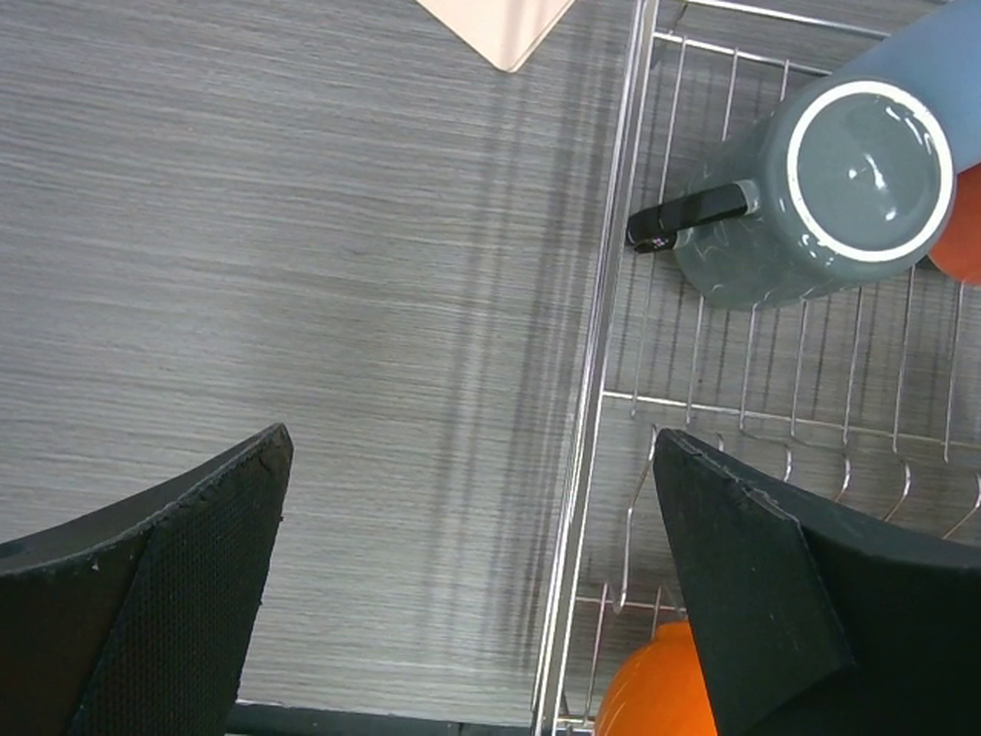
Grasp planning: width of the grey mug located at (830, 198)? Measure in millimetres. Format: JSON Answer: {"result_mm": 76}
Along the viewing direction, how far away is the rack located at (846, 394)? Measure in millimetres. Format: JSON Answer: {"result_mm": 350}
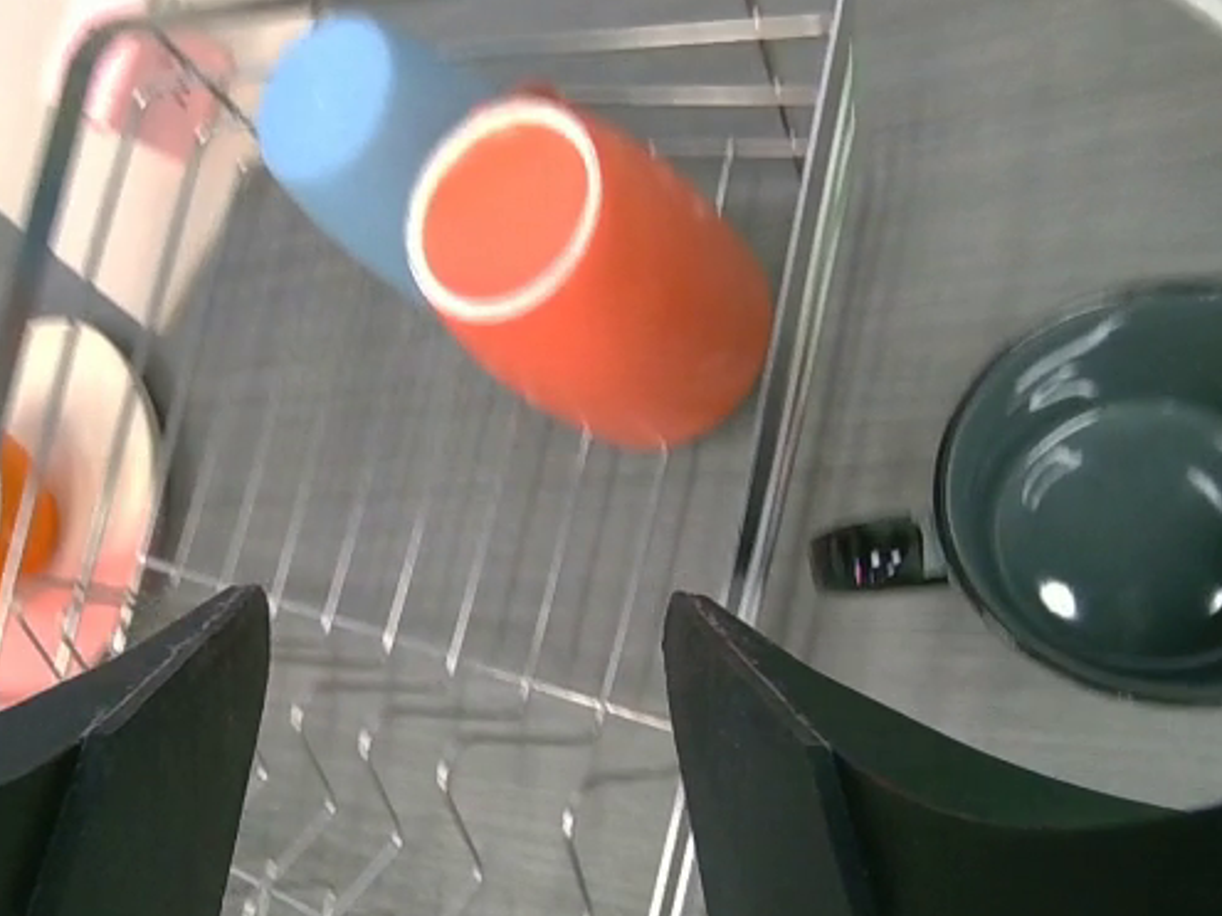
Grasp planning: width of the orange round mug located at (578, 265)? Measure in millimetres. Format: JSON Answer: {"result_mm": 73}
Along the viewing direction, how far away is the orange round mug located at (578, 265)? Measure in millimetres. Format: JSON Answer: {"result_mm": 231}
